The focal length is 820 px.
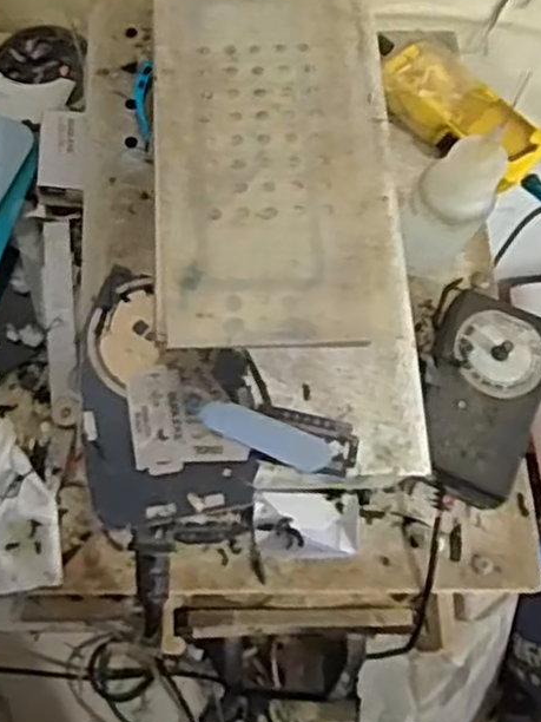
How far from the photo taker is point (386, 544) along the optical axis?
0.40 m

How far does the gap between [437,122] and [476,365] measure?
13.7cm

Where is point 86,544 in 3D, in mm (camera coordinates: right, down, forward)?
(-87, 84, 383)

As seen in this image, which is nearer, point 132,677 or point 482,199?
point 482,199

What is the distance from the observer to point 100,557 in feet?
1.25

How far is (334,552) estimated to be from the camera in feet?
1.28

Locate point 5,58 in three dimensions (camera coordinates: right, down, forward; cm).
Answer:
(-15.3, -17.4, 44.5)

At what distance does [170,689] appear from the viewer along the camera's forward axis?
53.21 inches

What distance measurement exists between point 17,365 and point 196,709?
1091 mm

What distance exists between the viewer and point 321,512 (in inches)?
15.33

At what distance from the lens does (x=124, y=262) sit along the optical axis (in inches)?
13.42

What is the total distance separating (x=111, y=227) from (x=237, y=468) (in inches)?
4.56

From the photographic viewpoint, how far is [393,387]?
0.34 m

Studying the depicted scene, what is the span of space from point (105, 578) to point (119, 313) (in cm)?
12.9

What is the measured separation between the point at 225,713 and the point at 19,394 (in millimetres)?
1069

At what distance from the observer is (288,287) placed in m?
0.29

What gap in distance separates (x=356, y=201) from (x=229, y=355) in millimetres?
80

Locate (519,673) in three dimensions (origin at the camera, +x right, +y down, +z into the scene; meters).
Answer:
(0.283, 0.360, 1.052)

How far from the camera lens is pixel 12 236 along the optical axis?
0.41 metres
